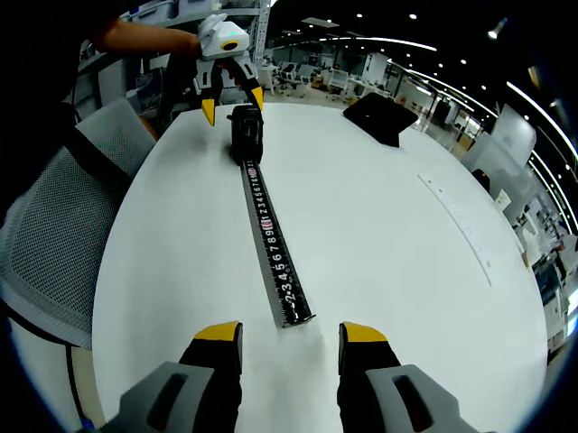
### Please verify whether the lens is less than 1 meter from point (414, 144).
yes

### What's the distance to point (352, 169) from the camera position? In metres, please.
~0.313 meters

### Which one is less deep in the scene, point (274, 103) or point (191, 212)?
point (191, 212)

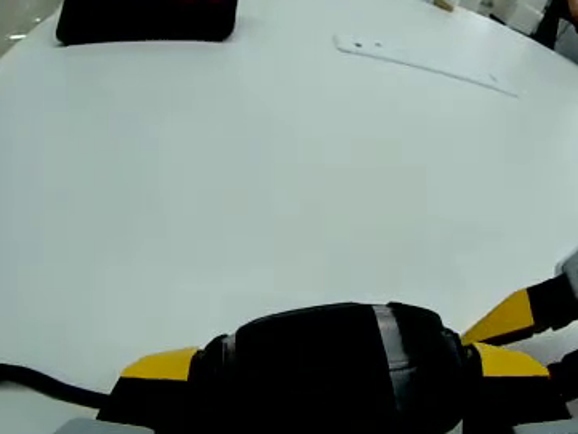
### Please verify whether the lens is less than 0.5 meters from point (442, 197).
yes

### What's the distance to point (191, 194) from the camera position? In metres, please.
~0.217 meters

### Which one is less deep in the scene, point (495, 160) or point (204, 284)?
point (204, 284)

